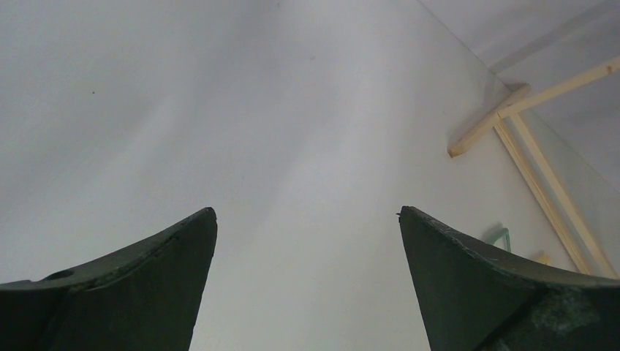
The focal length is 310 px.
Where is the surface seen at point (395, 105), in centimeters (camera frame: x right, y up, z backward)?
(11.0, 9.3, -41.0)

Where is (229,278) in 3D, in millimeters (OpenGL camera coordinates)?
(-65, -82, -251)

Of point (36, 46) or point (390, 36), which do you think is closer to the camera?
point (36, 46)

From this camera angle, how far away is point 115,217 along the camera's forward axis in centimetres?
22.4

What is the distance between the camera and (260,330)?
25.1 centimetres

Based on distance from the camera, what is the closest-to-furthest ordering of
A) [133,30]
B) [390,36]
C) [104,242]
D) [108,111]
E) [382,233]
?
[104,242] → [108,111] → [133,30] → [382,233] → [390,36]

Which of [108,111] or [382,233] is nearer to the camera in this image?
[108,111]

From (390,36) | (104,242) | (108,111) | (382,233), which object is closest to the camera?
(104,242)

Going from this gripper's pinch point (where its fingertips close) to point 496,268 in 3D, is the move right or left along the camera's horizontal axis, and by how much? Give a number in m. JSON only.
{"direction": "right", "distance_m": 0.046}

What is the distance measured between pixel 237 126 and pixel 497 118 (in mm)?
417

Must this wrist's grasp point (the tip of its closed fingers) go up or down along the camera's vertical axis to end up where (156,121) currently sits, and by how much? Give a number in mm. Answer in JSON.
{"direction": "up", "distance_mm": 63}

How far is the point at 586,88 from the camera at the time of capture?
0.54 m

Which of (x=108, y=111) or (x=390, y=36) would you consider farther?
(x=390, y=36)

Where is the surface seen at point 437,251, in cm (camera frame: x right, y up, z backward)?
(4.3, -2.5, -10.6)

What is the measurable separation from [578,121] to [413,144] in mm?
427

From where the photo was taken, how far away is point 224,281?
0.813 feet

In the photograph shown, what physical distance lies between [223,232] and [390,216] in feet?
0.61

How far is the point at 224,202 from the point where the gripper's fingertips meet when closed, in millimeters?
137

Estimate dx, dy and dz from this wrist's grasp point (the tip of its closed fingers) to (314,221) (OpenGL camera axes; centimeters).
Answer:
(0.4, -2.6, -15.3)

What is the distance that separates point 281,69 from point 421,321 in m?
0.31

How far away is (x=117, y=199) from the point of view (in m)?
0.23

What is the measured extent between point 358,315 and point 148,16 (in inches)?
13.25

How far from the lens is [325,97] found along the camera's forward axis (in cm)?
35.4

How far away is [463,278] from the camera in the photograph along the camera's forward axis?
8.8 cm

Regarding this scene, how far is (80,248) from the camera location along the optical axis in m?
0.21

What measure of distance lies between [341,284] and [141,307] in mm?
237

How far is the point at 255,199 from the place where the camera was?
0.919ft
